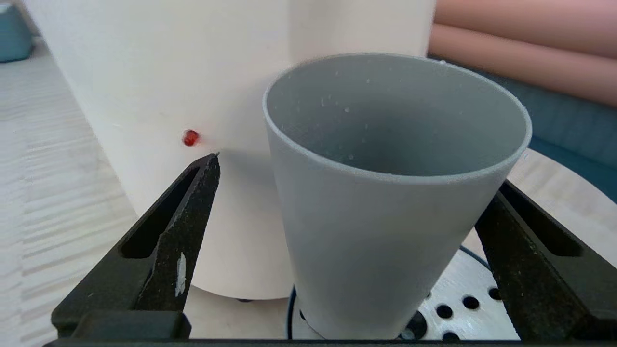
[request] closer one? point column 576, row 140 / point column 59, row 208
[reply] point column 59, row 208
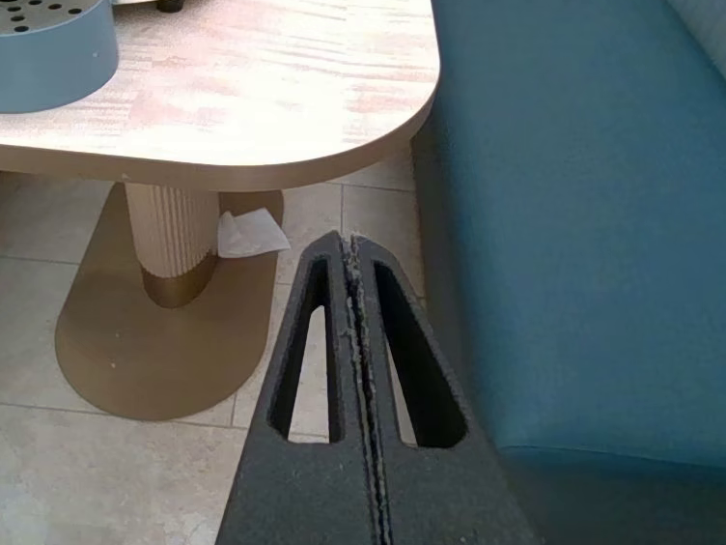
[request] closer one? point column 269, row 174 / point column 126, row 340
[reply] point column 269, row 174
